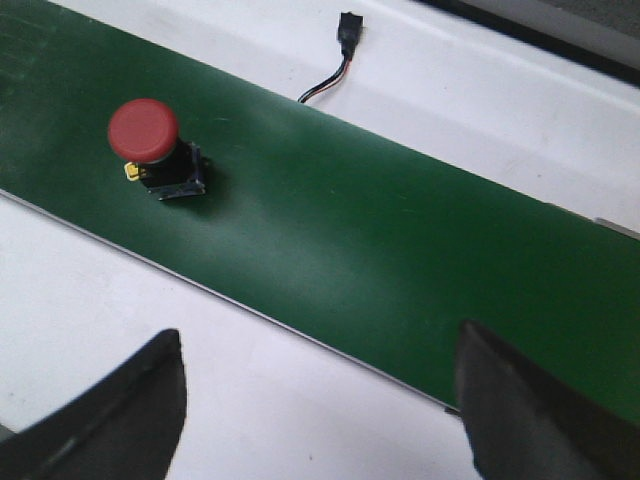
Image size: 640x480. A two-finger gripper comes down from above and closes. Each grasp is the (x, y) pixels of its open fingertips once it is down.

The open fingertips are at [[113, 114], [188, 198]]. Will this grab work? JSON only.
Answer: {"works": true}

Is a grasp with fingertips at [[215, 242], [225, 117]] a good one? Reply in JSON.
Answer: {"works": false, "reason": "misses"}

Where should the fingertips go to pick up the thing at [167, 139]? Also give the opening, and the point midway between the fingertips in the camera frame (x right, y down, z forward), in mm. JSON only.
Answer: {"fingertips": [[110, 154], [207, 147]], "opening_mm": 59, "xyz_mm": [-97, -48, 303]}

